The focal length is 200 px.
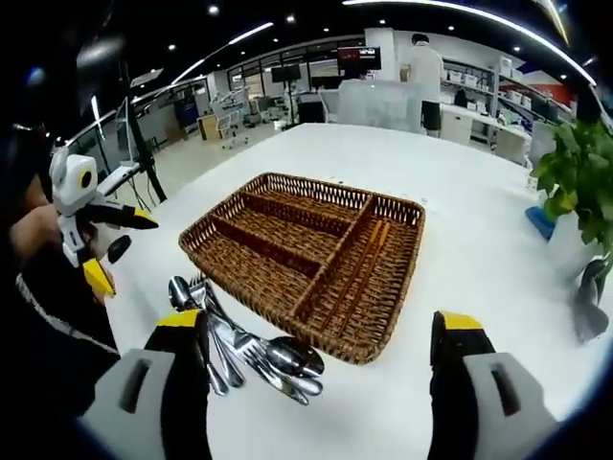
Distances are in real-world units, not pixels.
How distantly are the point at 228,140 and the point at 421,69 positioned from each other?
3.87 metres

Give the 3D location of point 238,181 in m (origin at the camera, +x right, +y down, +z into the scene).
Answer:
(-0.232, -0.122, 0.549)

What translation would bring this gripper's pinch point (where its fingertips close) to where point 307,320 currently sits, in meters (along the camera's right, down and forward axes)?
(-0.023, 0.062, 0.098)

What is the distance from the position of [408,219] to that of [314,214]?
0.543 feet

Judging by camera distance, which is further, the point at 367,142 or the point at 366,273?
the point at 367,142

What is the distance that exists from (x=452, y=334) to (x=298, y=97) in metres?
4.75

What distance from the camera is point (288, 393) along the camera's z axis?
16.1 cm

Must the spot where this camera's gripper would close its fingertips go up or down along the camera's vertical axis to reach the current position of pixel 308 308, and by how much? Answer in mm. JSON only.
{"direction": "down", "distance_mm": 45}

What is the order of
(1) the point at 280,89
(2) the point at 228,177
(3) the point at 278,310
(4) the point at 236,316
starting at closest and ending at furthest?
(3) the point at 278,310
(4) the point at 236,316
(2) the point at 228,177
(1) the point at 280,89

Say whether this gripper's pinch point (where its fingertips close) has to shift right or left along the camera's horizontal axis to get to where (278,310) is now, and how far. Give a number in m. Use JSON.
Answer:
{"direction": "left", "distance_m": 0.052}

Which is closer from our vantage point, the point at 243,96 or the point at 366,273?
the point at 366,273

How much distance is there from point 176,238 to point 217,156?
333.7 cm

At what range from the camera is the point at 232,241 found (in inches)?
13.74

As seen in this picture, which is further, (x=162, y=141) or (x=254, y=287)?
(x=162, y=141)

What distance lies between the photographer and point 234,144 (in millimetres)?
3563

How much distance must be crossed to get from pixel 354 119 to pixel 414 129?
34.0cm

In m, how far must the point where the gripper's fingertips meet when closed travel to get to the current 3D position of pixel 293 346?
0.12

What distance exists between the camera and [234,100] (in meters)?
3.89

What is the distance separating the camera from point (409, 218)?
1.082 feet

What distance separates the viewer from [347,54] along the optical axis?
7.075ft

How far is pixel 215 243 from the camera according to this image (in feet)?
1.14

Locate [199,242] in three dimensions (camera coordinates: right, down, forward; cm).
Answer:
(-22.6, 3.7, 34.0)

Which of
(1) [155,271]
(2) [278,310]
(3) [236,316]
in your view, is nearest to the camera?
(2) [278,310]

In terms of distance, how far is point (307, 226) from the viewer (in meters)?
0.35

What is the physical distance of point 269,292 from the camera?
0.26m

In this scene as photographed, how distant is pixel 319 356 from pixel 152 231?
513 millimetres

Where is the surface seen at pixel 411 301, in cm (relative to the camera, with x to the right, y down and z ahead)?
(12.7, 10.5, 23.9)
